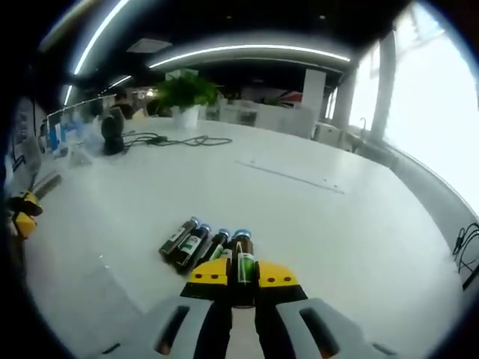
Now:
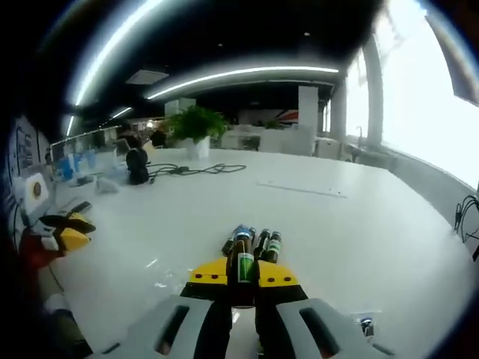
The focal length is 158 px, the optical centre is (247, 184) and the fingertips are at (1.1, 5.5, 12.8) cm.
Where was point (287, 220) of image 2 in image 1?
[271, 208]
